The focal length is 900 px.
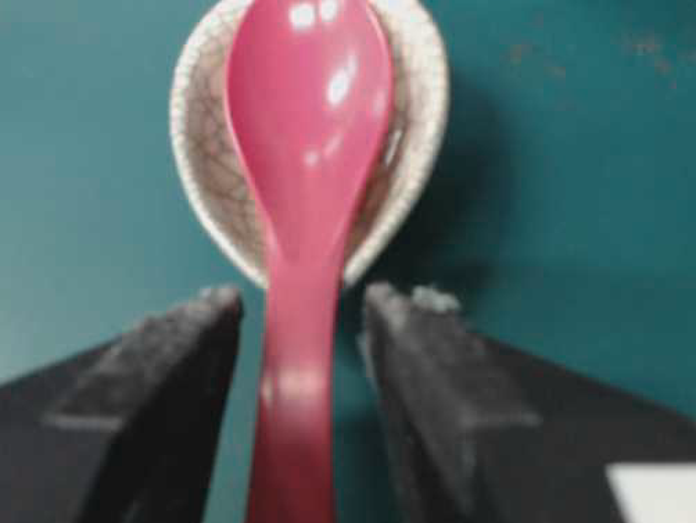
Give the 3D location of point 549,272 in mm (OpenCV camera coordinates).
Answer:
(45, 3, 203)

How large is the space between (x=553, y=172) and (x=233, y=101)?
7.7 cm

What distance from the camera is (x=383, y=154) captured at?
199mm

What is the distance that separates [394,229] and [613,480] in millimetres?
108

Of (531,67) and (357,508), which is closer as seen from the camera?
(357,508)

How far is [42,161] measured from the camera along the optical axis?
0.237m

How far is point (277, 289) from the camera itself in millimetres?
178

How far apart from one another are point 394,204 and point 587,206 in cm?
5.0

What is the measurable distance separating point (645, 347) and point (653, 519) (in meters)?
0.117

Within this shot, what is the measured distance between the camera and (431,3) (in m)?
0.248

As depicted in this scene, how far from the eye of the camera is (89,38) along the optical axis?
257 mm

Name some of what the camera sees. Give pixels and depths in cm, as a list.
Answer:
- spoon (309, 88): 20.5 cm

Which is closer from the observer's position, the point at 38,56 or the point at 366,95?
the point at 366,95

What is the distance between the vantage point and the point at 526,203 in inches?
8.38

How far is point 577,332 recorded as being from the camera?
0.640 ft

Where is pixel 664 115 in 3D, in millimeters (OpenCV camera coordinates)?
(76, -35, 221)

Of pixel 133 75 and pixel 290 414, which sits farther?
pixel 133 75

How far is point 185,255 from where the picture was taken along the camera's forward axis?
217 mm
